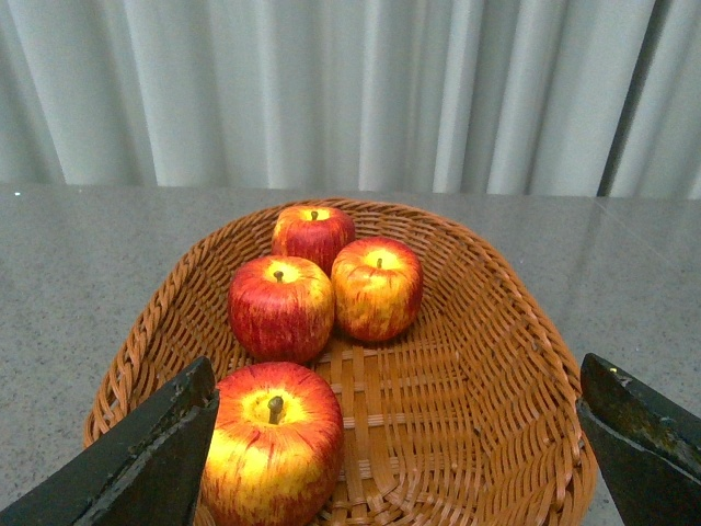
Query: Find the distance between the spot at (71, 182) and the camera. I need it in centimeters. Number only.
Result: 64.1
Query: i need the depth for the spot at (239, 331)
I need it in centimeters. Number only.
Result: 27.4
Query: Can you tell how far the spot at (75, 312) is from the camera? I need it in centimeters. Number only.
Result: 37.1
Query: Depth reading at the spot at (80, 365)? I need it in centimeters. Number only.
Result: 31.6
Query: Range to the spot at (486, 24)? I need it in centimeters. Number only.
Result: 55.2
